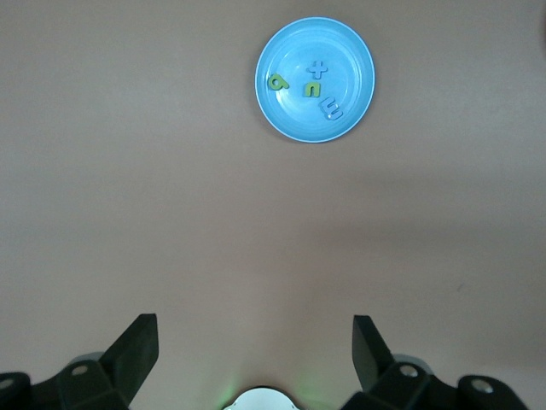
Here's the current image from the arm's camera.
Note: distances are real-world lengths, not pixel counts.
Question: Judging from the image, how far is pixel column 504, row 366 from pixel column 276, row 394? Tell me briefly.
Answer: It comes to 0.475 m.

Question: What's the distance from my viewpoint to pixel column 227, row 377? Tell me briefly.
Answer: The camera is 0.712 m from pixel column 227, row 377.

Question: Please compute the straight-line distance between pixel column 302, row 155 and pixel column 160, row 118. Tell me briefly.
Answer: Somewhere around 0.266 m.

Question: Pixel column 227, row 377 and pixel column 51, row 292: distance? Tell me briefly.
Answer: Just about 0.411 m.

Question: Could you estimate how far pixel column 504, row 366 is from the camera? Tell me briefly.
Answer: 0.676 m from the camera.

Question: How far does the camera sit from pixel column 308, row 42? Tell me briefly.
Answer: About 0.553 m from the camera.

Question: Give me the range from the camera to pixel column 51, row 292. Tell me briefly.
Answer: 0.686 m, roughly.

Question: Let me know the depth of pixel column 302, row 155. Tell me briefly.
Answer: Somewhere near 0.602 m.

